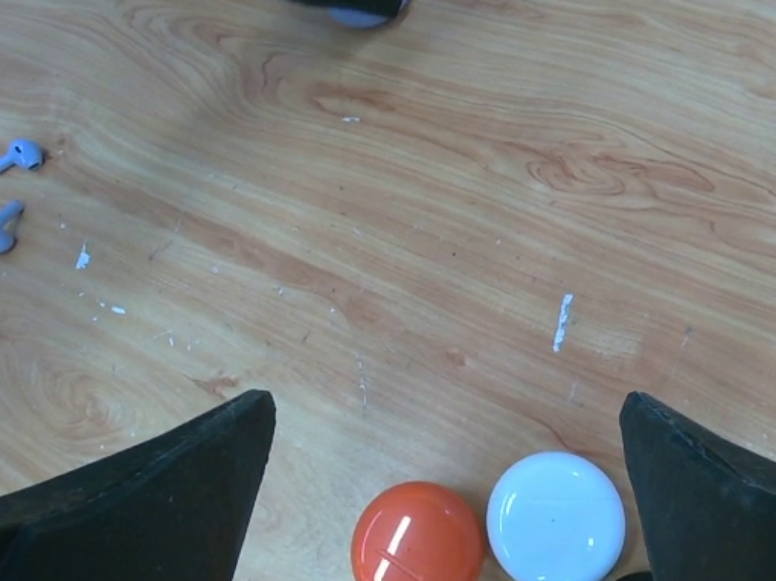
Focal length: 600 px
**What's the z-distance of the earbud at (x=23, y=154) from the camera?
1: 33.0 centimetres
2: 55.1 centimetres
3: 19.7 centimetres
4: 92.1 centimetres**
1

**In this wrist-cam shot, is the earbud at (x=23, y=154) right of the fingers?
1: No
2: Yes**
1

